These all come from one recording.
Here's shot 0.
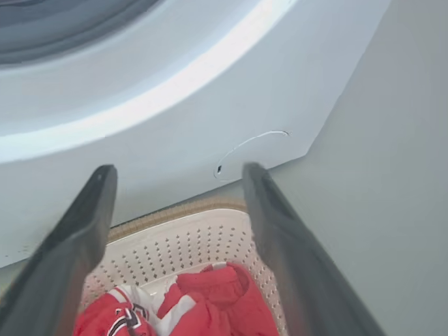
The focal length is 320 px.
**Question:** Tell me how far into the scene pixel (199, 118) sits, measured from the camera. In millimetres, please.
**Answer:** About 315 mm from the camera.

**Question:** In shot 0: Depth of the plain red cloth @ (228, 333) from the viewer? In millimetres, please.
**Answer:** I'd estimate 323 mm.

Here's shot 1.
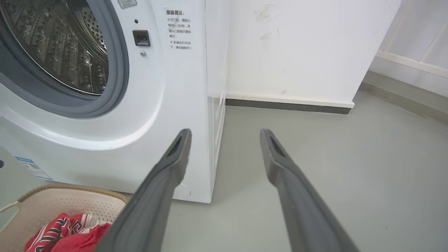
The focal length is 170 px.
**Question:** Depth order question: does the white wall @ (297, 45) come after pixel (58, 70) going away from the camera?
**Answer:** yes

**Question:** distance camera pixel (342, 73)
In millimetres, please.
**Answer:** I'd estimate 818 mm.

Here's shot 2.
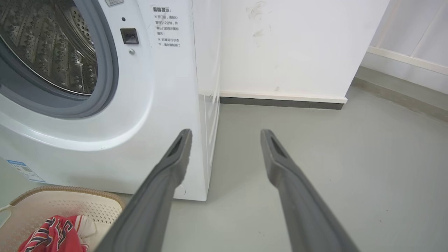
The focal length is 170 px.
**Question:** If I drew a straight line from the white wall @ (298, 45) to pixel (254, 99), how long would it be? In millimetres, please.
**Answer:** My estimate is 332 mm.

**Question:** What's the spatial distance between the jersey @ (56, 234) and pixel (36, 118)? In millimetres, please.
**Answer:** ~264 mm

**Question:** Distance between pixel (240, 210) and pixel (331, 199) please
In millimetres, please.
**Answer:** I get 299 mm.

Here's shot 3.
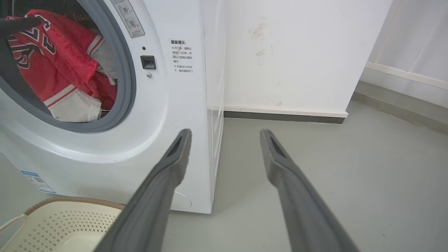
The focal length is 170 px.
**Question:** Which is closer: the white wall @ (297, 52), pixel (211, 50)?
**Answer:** Looks like pixel (211, 50).

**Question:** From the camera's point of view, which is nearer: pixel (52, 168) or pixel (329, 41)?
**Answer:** Pixel (52, 168) is closest.

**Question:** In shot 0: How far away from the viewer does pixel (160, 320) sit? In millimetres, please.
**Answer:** Around 357 mm.

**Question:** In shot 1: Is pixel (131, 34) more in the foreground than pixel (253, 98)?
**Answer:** yes

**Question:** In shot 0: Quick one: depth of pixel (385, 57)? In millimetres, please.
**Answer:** I'd estimate 710 mm.

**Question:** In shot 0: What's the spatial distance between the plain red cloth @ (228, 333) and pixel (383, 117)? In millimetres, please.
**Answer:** Somewhere around 488 mm.

